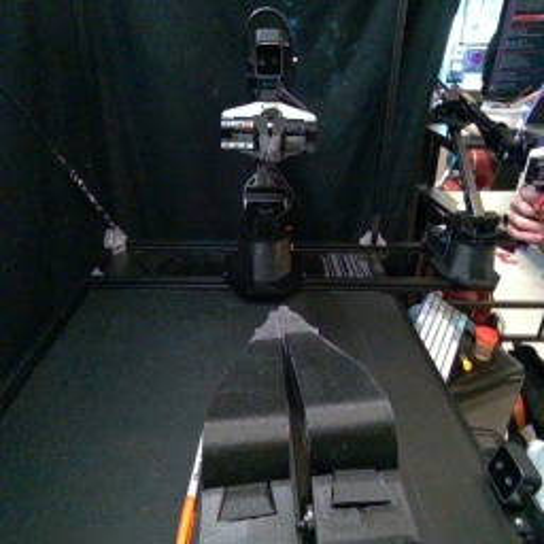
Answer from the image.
- farther from viewpoint the point at x=394, y=377 vs the point at x=145, y=35: the point at x=145, y=35
- range the point at x=81, y=56 to the point at x=137, y=355: 70.4 centimetres
- distance the point at x=137, y=79 to the point at x=145, y=26: 11.9 centimetres
